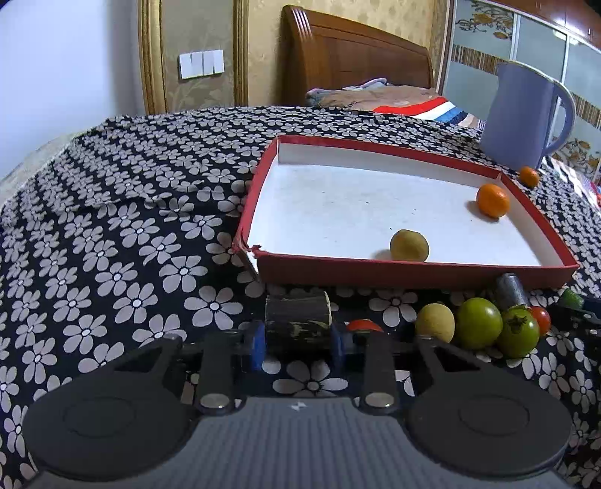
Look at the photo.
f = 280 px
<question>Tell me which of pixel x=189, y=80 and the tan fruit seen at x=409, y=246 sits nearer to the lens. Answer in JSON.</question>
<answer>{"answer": "tan fruit seen at x=409, y=246"}</answer>
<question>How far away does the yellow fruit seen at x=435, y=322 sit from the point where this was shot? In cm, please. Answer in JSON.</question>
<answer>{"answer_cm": 15.5}</answer>
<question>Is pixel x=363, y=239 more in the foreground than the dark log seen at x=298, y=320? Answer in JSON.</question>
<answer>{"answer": false}</answer>
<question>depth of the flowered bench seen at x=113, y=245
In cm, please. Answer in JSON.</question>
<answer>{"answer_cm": 21.4}</answer>
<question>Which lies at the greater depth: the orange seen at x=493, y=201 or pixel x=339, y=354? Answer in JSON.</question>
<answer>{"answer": "orange seen at x=493, y=201"}</answer>
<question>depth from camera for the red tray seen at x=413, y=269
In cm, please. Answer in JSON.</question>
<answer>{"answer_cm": 16.9}</answer>
